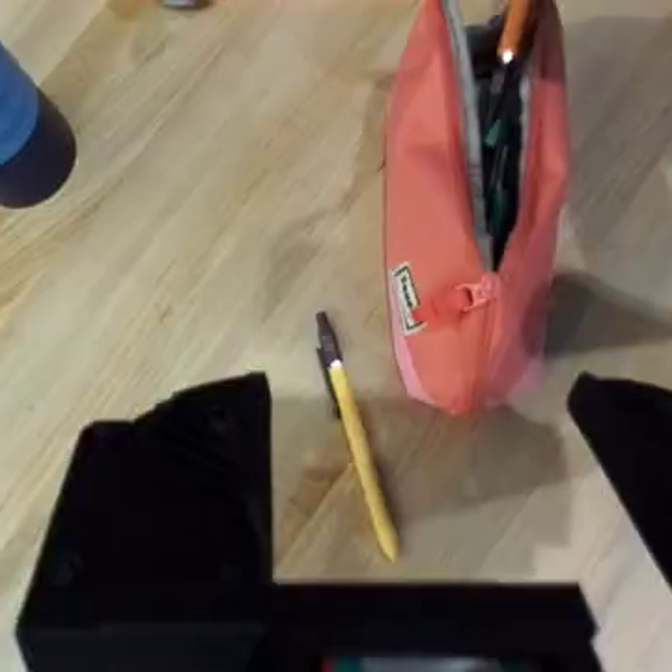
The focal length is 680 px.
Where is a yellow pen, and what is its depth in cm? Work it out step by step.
Location: (357, 448)
Endpoints: (317, 314), (393, 561)
Span in the image = sqrt((393 - 317)**2 + (561 - 314)**2) = 258 px
Physical span ~ 14.7 cm
Distance = focal length * physical span / span in the image = 680 * 14.7 / 258 = 38.7 cm
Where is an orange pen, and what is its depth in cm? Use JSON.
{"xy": [510, 28], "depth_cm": 34.4}
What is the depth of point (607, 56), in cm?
42.6
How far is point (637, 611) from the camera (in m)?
0.365
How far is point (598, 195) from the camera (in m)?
0.410
